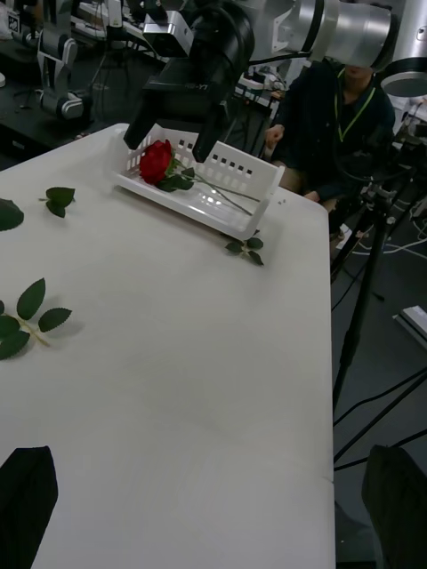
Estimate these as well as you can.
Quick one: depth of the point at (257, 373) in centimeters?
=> 52.0 cm
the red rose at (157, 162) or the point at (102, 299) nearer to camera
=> The point at (102, 299)
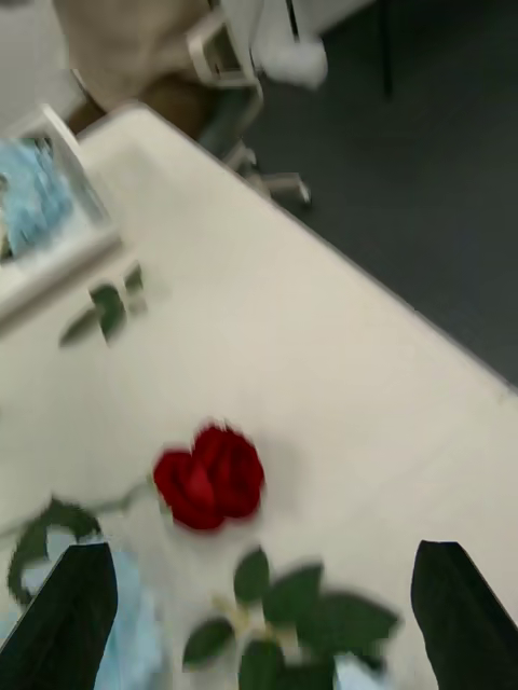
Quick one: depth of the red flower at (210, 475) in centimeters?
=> 33.4 cm
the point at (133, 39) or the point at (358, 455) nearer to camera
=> The point at (358, 455)
